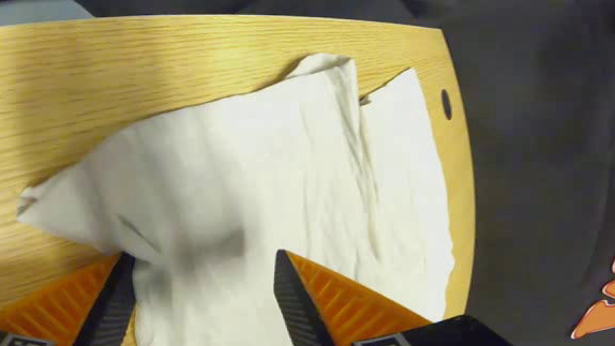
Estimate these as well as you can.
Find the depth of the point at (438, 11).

~573 millimetres

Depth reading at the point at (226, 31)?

~184 millimetres

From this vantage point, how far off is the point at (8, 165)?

~96 millimetres

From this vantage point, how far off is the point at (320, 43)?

~264 millimetres

